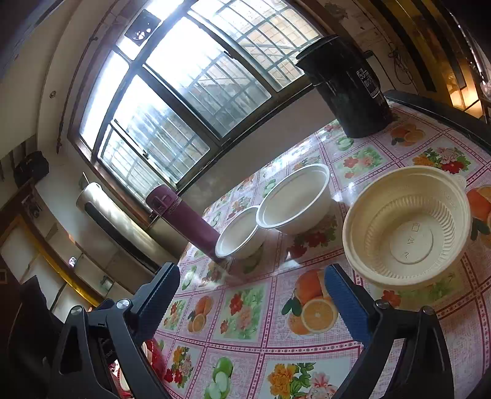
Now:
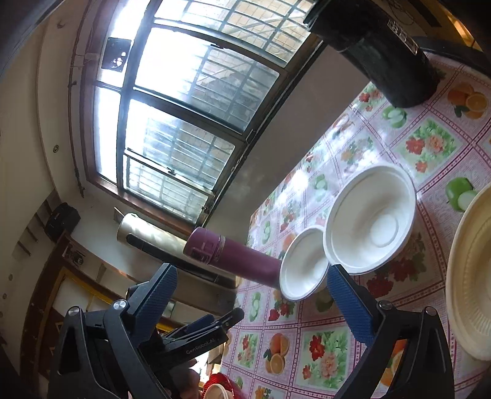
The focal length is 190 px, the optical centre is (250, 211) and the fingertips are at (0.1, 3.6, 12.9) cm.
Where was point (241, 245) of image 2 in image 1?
[193, 210]
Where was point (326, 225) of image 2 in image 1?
[261, 204]
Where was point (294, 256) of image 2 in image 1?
[233, 229]
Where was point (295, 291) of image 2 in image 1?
[226, 251]
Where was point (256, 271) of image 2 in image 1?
[199, 234]
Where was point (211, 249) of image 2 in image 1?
[169, 202]
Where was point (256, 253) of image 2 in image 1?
[202, 221]
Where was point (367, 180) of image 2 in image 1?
[301, 177]
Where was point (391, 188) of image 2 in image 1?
[318, 185]
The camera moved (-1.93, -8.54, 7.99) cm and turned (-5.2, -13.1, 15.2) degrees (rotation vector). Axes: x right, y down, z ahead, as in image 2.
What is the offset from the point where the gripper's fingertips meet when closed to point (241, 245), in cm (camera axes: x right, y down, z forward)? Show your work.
Same point in image 1: (193, 210)
Lens distortion: small
Corrected for the turn = (193, 210) rotated by (5.2, 13.1, -15.2) degrees = (237, 202)
Parallax in y = 202 - 245 = -43 px
Pixels from centre = 202 - 211 = -9 px
Depth = (focal length * move down - pixels from centre * move ahead) / parallax = (190 * (-8.54) - (-9) * 7.99) / (-43) = (-1622.6 - (-71.91)) / (-43) = -1550.69 / (-43) = 36.1 cm
Right of the camera ≈ -1.6 cm
Down from the camera ≈ 6.6 cm
Offset = (right, down, depth) - fingertips = (-1.6, 6.6, 36.1) - (0.1, 3.6, 12.9) = (-1.7, 3.0, 23.2) cm
Would closing now pinch that exact spot? no
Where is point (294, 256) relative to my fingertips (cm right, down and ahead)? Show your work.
Same point in image 1: (233, 229)
Lens distortion: small
Corrected for the turn = (233, 229) rotated by (5.2, 13.1, -15.2) degrees = (279, 210)
Parallax in y = 210 - 256 = -46 px
Pixels from centre = 210 - 211 = -1 px
Depth = (focal length * move down - pixels from centre * move ahead) / parallax = (190 * (-8.54) - (-1) * 7.99) / (-46) = (-1622.6 - (-7.99)) / (-46) = -1614.61 / (-46) = 35.1 cm
Right of the camera ≈ 8.4 cm
Down from the camera ≈ 8.6 cm
Offset = (right, down, depth) - fingertips = (8.4, 8.6, 35.1) - (0.1, 3.6, 12.9) = (8.3, 5.0, 22.2) cm
Would closing now pinch that exact spot? no
